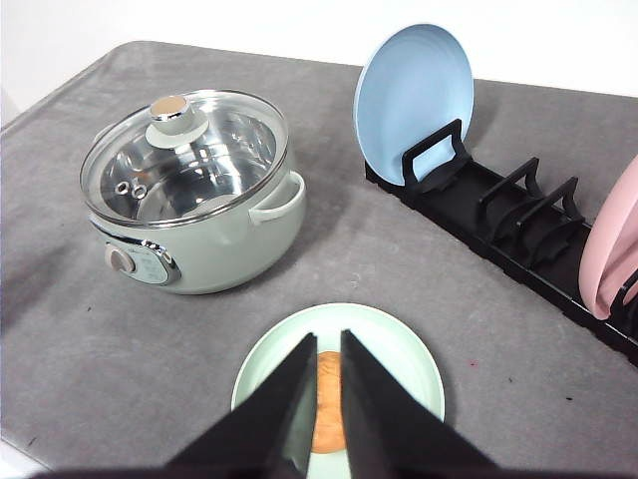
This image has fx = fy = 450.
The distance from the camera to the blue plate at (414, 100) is 60 centimeters.
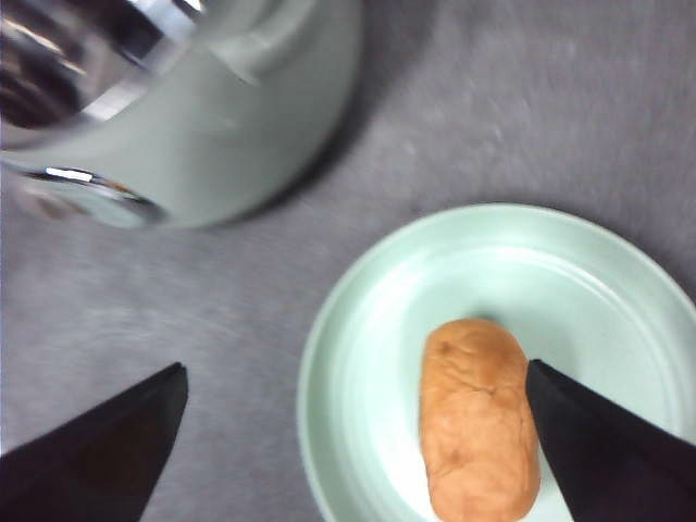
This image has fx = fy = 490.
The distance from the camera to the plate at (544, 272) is 25 centimeters.
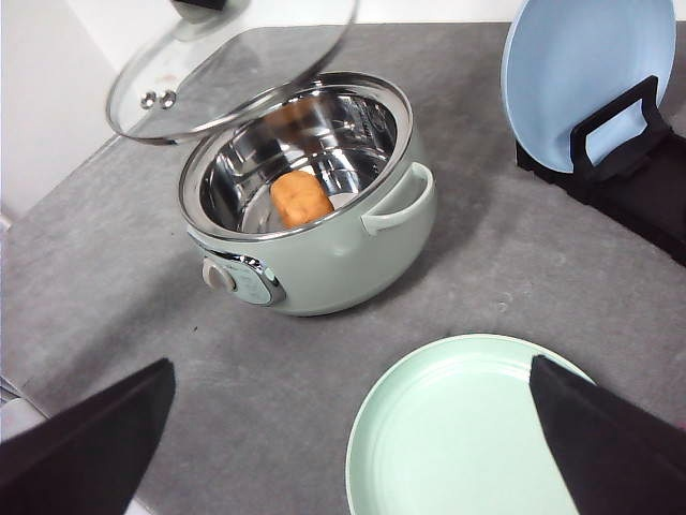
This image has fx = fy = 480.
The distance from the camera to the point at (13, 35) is 126 centimeters.
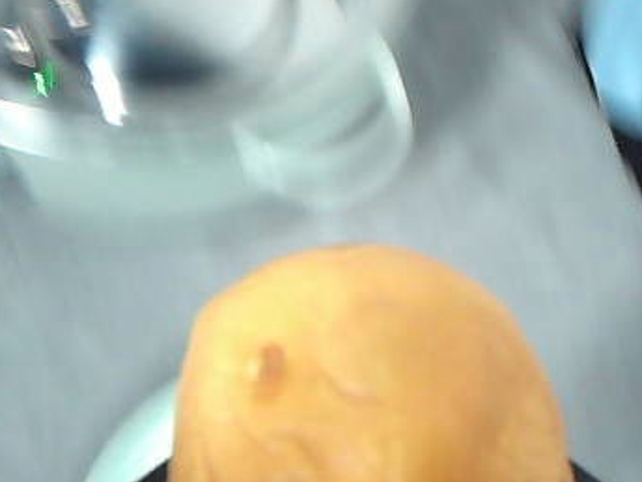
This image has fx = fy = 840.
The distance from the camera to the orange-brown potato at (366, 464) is 8 centimeters.
